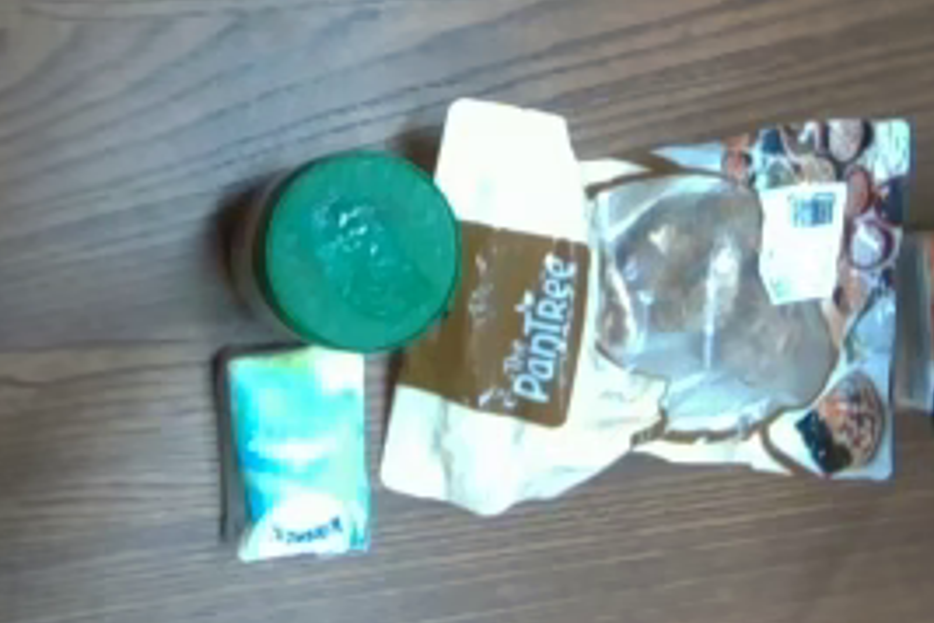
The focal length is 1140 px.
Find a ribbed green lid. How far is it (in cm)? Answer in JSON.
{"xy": [355, 236], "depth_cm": 36.9}
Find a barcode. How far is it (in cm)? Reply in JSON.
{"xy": [813, 204], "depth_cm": 47.9}
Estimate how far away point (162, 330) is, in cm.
43.8
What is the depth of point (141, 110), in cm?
44.4
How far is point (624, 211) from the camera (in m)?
0.47
